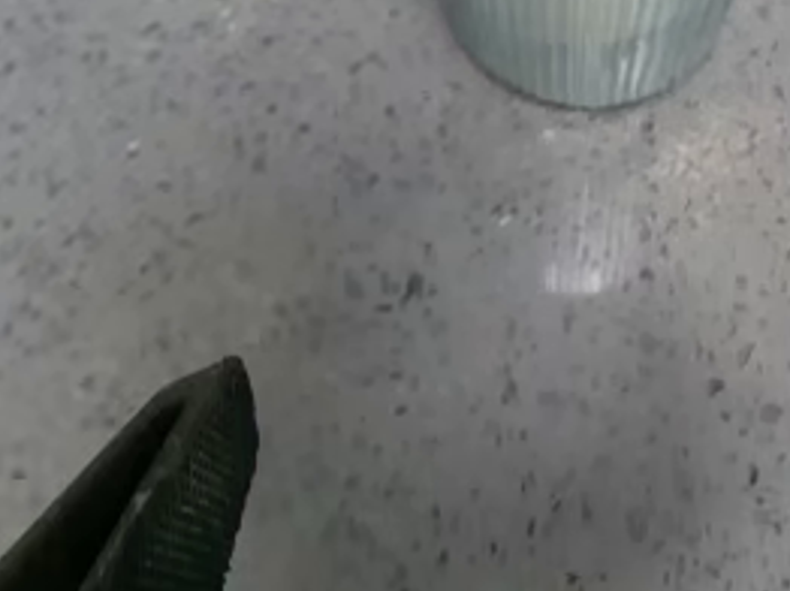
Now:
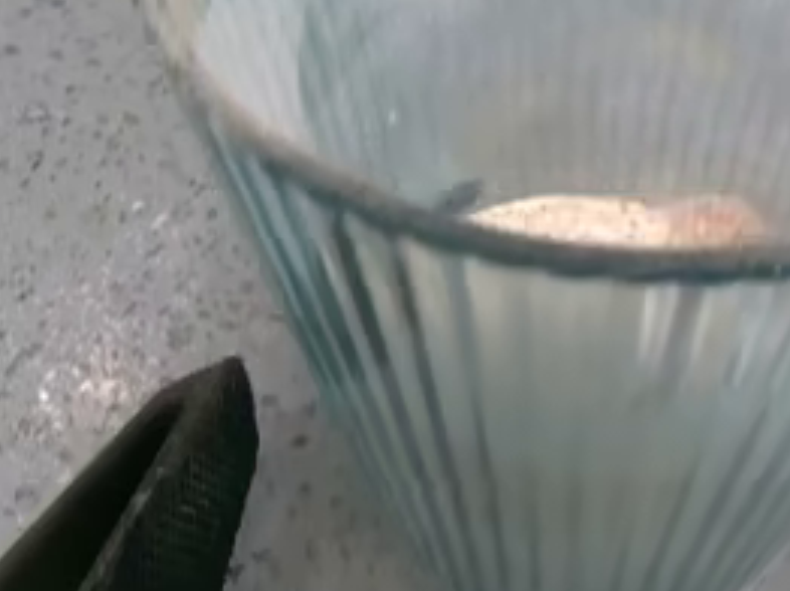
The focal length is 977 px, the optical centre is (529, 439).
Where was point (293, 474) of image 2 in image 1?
[385, 2]
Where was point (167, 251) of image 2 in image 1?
out of view
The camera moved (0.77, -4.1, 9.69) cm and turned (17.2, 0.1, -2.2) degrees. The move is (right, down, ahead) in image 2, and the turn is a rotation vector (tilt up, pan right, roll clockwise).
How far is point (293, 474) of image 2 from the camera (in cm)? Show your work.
Match in image 1: (385, 2)
Lens distortion: small
With the camera's turn undone = (385, 2) rotated by (-17.2, -0.1, 2.2) degrees = (405, 316)
Shift in y = 316 − 474 = -158 px
Pixels from centre = 316 − 439 = -123 px
Depth = (focal length × move down − pixels from centre × move ahead) ÷ shift = (977 × (-4.1) − (-123) × 9.69) ÷ (-158) = (-4005.7 − (-1191.87)) ÷ (-158) = -2813.83 ÷ (-158) = 17.8 cm
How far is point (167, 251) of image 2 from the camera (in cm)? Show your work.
Match in image 1: out of view, so can't triangulate
Depth by eye ≈ 20.1 cm
